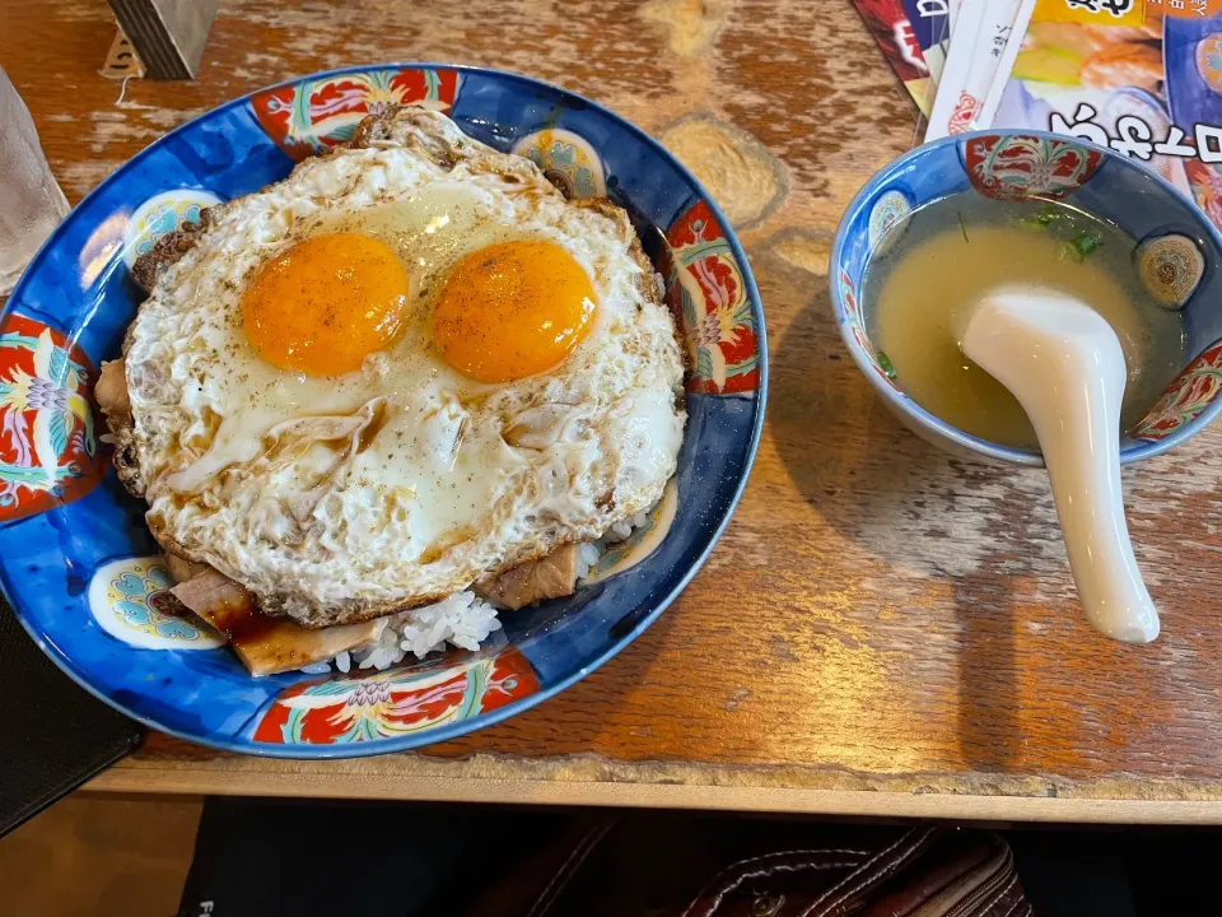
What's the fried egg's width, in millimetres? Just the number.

152

